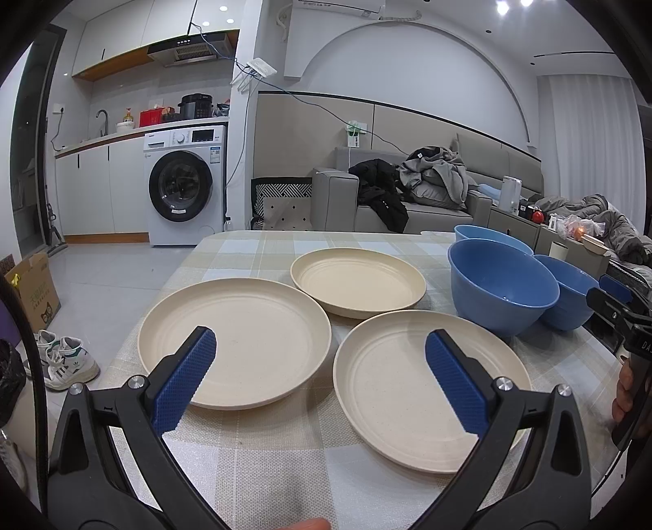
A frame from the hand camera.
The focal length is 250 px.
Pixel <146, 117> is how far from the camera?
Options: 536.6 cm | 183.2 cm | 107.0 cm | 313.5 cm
183.2 cm

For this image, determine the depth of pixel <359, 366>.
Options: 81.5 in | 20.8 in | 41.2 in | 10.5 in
10.5 in

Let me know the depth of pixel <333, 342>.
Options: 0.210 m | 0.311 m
0.311 m

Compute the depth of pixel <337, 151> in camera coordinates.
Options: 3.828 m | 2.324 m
2.324 m

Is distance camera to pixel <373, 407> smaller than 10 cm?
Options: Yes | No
No

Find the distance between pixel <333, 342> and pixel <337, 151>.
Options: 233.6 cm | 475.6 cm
233.6 cm

